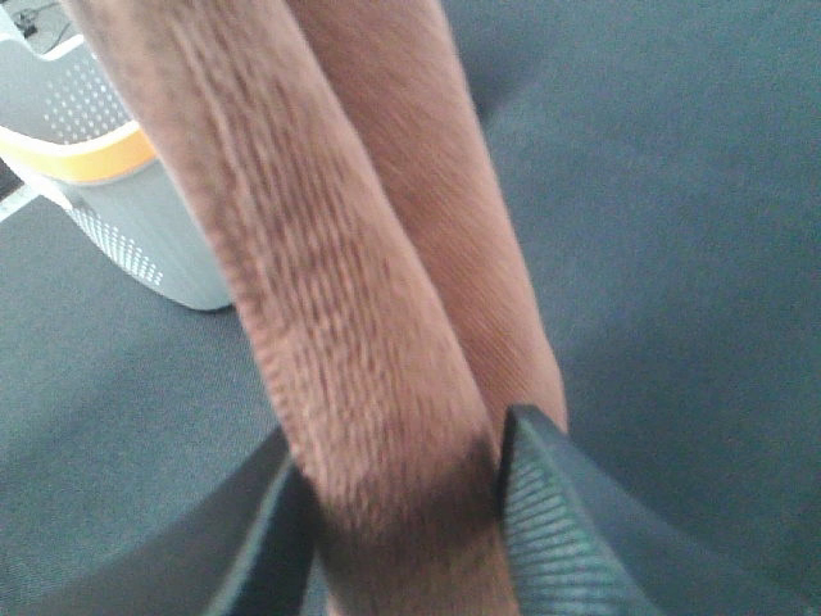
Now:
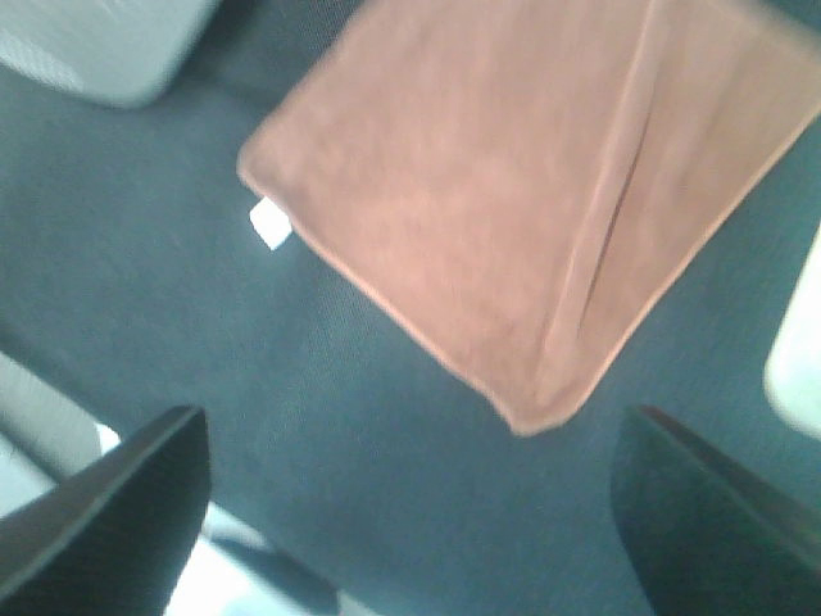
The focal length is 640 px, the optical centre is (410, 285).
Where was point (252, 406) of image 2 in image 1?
out of view
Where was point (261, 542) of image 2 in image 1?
out of view
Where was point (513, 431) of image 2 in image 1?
out of view
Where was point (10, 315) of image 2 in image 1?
out of view
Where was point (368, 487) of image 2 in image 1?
out of view
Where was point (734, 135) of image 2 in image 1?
out of view
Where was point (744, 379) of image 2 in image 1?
out of view
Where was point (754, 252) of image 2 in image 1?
out of view
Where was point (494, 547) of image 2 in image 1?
out of view
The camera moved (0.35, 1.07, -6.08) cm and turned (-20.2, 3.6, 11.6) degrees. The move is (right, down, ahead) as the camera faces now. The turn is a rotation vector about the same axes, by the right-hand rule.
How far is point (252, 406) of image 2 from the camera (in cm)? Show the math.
In image 1: out of view, so can't triangulate
Depth: about 48.5 cm
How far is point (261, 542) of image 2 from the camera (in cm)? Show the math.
In image 1: out of view, so can't triangulate
Depth: about 46.1 cm
